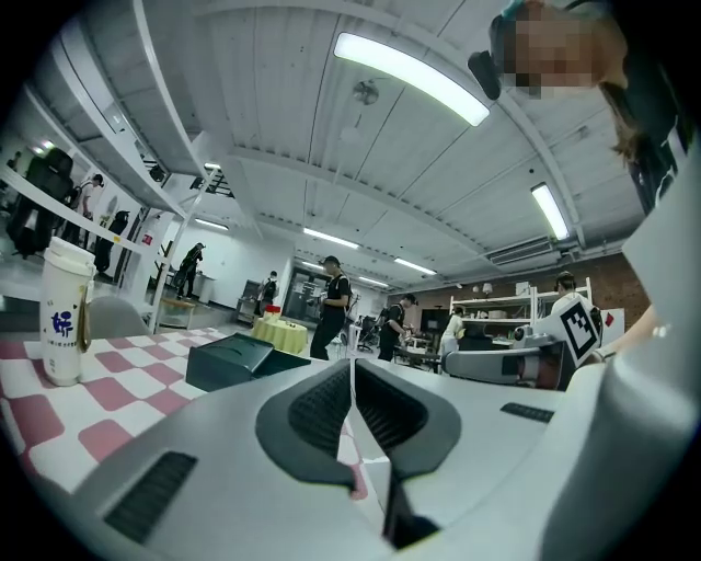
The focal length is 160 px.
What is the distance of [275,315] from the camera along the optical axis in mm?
1791

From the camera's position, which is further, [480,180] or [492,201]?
[492,201]

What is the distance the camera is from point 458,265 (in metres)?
4.00

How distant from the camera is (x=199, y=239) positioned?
11.539ft

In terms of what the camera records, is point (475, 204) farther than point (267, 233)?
No

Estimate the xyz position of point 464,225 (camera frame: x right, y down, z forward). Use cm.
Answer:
(208.0, -98.7, 257.6)

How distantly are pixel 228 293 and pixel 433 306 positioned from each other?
18.575ft

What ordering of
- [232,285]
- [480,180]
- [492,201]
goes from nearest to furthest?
[480,180] < [492,201] < [232,285]

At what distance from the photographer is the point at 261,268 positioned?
4.01m

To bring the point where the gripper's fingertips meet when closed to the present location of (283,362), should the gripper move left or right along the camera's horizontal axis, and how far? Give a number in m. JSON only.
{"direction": "left", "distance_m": 0.230}

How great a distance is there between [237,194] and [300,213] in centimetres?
135.8

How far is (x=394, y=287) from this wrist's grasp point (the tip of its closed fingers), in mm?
4790

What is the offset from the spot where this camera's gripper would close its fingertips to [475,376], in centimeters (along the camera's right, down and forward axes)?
(11.4, 4.1, 1.5)

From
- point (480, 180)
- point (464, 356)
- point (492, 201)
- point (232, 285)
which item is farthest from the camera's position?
point (232, 285)

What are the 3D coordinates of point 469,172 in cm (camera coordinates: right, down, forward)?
(149.5, -134.6, 159.9)

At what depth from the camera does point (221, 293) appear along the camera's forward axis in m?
3.66

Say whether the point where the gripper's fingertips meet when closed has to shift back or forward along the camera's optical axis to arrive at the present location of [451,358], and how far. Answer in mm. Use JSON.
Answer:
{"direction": "forward", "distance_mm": 43}

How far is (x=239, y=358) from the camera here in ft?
1.03

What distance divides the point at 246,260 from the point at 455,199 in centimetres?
470.2

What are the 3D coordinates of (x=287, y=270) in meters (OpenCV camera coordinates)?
(-1.685, -0.250, 4.271)

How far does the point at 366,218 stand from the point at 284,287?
271.7 centimetres

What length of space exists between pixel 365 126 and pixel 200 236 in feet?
15.63

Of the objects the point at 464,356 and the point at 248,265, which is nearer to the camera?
the point at 464,356

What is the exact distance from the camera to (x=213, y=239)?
11.969 feet

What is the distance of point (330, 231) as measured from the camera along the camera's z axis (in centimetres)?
407.5

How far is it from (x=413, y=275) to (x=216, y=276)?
18.361 ft

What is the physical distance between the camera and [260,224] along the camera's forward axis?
12.484 ft
